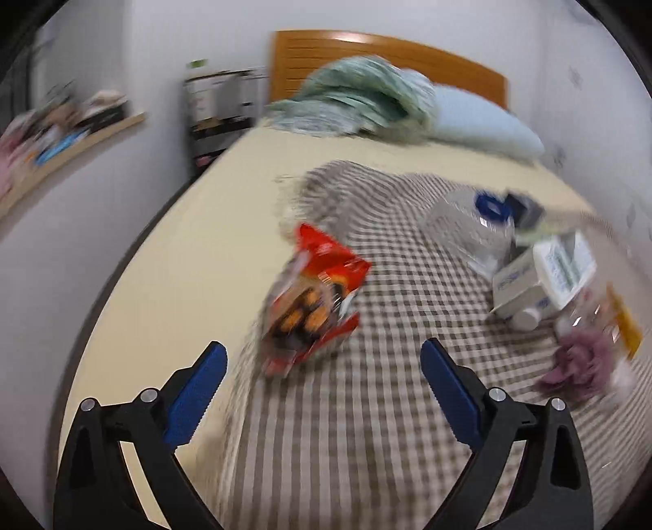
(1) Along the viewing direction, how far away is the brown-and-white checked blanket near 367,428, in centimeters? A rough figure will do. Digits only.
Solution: 15
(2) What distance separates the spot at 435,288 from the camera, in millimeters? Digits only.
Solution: 250
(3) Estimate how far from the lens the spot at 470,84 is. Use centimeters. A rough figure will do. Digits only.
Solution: 116
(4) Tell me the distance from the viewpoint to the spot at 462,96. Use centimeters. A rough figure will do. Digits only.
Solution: 89
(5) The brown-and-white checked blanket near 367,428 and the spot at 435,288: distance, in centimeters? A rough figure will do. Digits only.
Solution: 16
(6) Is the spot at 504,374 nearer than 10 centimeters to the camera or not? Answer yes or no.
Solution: No
